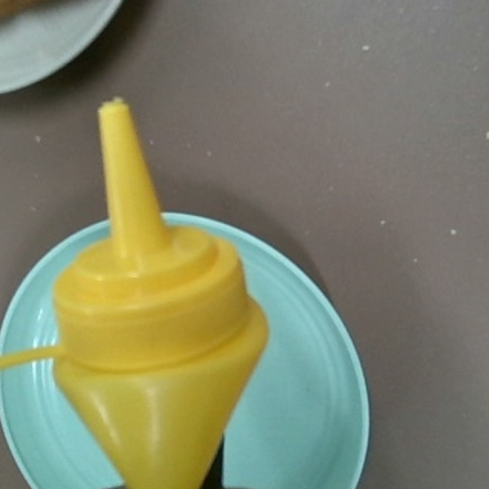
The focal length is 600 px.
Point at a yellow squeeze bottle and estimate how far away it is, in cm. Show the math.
Pixel: (163, 330)
Opposite edges: (60, 336), (244, 384)
Size in pixels = √((244 - 60)² + (384 - 336)²) = 190 px
Real size ≈ 3.7 cm
Depth = focal length · real size / size in pixels = 600 · 3.7 / 190 = 11.7 cm
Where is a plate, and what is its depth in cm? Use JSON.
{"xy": [13, 54], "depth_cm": 30.9}
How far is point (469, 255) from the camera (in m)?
0.280
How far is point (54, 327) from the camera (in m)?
0.325
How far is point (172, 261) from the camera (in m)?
0.112
